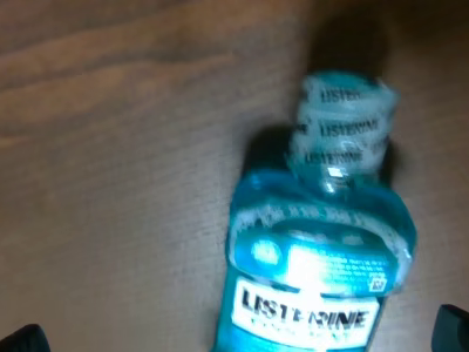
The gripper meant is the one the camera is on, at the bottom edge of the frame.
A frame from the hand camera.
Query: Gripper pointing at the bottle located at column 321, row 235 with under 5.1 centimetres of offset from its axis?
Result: Yes
